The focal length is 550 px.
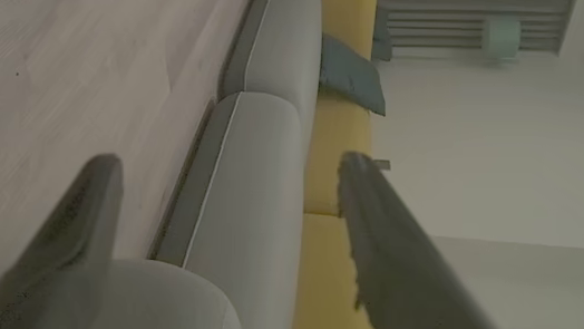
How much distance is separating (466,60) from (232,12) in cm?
283.1

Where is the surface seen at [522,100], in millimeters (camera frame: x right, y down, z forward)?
(1727, -491, 4237)

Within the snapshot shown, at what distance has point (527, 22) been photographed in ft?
14.96

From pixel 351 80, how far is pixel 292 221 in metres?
1.62

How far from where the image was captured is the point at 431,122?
3904 millimetres

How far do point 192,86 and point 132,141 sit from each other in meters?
0.56

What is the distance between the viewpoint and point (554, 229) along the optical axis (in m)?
3.25

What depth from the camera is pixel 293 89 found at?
7.098 feet

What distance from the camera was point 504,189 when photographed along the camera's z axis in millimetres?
3467

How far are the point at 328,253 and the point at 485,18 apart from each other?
3050 mm

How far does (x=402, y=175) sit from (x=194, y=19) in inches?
77.35

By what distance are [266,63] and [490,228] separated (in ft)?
5.68

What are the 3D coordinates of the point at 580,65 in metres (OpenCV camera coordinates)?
(2.443, -0.855, 4.763)

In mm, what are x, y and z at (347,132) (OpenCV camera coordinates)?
(287, -179, 2958)

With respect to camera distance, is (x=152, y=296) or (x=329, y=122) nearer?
(x=152, y=296)

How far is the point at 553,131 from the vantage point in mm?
3977

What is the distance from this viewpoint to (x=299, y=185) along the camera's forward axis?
1.86 metres

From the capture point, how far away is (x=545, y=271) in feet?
10.82

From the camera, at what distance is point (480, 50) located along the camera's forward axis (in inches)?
185.78
